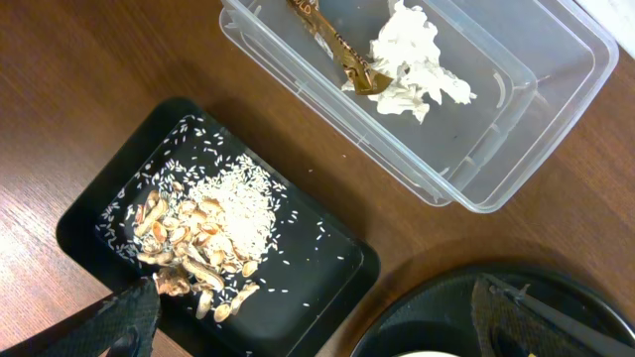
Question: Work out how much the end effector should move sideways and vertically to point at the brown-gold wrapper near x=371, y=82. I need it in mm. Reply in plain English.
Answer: You point straight at the brown-gold wrapper near x=371, y=82 after moving 53mm right and 18mm up.

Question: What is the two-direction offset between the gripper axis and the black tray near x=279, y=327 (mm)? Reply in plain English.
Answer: To line the gripper up with the black tray near x=279, y=327, it should move 42mm left and 223mm down.

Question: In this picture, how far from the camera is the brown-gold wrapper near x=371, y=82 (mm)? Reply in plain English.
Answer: The brown-gold wrapper near x=371, y=82 has a depth from the camera of 317mm.

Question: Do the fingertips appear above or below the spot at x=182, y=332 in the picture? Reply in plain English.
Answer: In the picture, the fingertips are above the spot at x=182, y=332.

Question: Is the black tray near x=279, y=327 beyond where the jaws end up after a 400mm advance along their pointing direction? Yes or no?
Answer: no

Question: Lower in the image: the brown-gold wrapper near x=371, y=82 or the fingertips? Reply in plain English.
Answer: The fingertips are lower in the image.

